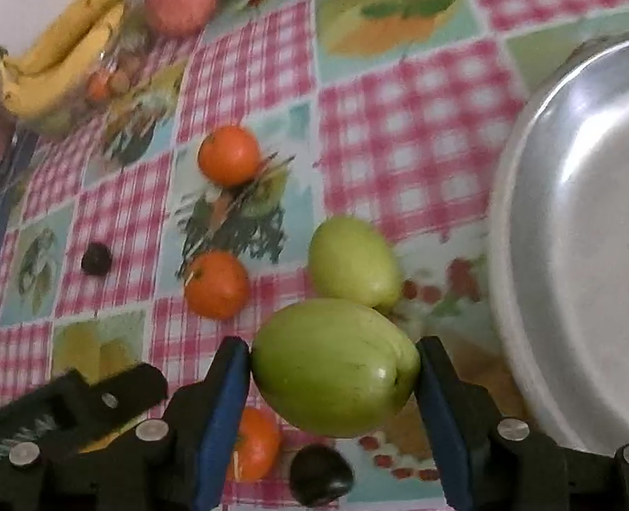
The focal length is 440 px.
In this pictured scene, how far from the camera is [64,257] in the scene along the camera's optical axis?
1.139ft

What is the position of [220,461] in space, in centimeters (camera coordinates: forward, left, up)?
(8.0, 1.9, -4.1)

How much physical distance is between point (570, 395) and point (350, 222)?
0.12 m

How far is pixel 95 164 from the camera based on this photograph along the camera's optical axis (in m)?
0.38

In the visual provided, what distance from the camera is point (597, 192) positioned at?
0.17 meters

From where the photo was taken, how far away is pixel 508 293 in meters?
0.15

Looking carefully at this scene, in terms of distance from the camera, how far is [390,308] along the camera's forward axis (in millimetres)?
184

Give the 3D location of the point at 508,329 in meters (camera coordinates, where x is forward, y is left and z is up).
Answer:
(0.142, -0.068, -0.027)

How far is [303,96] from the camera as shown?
0.28m

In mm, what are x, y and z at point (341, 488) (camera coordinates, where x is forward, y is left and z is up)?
(163, -11, -97)

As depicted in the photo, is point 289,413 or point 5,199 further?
point 5,199

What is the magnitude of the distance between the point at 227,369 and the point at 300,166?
18.2 centimetres

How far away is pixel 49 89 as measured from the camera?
38.9 cm

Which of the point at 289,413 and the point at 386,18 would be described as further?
the point at 386,18

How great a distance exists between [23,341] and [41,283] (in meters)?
0.06

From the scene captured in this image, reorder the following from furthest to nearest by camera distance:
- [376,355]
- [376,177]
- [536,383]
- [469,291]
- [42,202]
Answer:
1. [42,202]
2. [376,177]
3. [469,291]
4. [536,383]
5. [376,355]

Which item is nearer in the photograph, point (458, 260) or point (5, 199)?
point (458, 260)

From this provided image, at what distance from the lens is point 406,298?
0.656ft

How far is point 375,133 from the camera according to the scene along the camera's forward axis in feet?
0.80

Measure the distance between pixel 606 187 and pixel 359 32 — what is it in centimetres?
20.3

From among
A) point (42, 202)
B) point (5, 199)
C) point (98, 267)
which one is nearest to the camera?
point (98, 267)

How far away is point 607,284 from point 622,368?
0.123ft

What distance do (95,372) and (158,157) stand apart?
17.4cm
